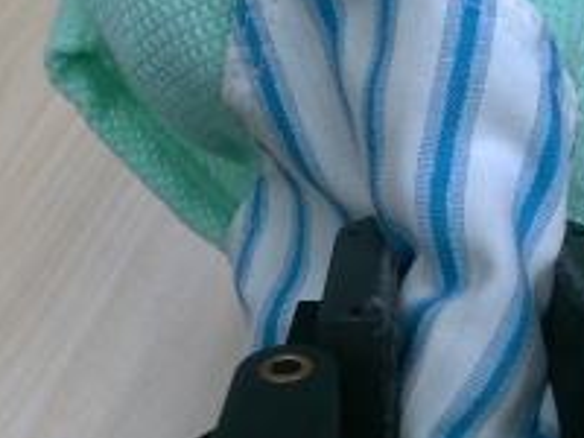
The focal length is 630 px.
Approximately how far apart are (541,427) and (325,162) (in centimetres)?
4.9

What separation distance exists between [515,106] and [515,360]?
0.108 feet

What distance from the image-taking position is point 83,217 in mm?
258

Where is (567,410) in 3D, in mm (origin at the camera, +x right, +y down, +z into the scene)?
(35, 25, 76)

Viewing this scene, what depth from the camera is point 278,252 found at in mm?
113

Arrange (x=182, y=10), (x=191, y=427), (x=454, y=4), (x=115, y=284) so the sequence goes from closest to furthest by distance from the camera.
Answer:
(x=454, y=4)
(x=182, y=10)
(x=191, y=427)
(x=115, y=284)

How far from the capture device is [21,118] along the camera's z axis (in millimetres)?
276

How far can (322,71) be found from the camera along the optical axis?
0.090 meters

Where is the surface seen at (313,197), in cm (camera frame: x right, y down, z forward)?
(0.4, -0.4, 10.4)

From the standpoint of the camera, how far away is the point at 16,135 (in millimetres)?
273

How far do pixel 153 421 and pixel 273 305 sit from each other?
0.136 metres

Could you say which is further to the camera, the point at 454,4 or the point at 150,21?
the point at 150,21

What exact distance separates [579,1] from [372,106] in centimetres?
3.6

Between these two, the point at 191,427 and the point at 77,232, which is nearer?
the point at 191,427

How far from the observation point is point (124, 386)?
0.762 ft

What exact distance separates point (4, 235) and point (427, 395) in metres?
0.216

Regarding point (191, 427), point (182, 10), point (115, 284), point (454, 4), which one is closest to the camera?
point (454, 4)

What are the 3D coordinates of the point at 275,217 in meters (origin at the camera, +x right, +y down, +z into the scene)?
(-0.002, 0.000, 0.113)

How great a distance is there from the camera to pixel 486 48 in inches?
2.99

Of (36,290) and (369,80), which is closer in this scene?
(369,80)

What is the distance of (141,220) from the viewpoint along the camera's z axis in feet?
0.838

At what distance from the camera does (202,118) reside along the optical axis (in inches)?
4.39

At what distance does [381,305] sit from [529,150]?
0.092 feet
